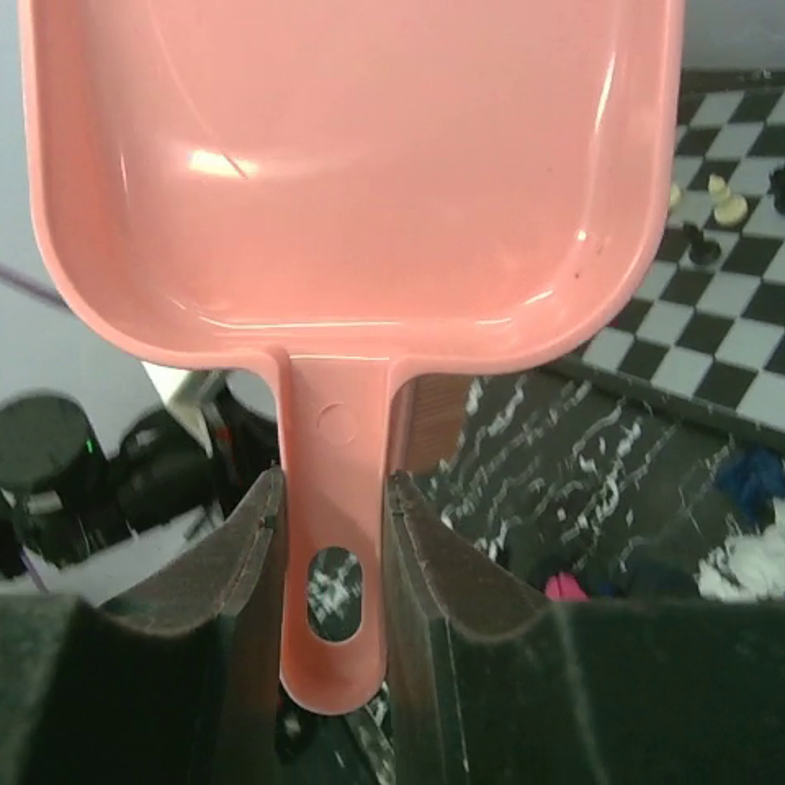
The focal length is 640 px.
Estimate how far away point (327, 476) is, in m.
0.142
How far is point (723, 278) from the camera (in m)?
0.510
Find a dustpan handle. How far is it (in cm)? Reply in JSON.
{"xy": [334, 401], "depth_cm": 14.0}
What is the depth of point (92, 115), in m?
0.154
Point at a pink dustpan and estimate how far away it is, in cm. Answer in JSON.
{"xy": [355, 197], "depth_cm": 15.4}
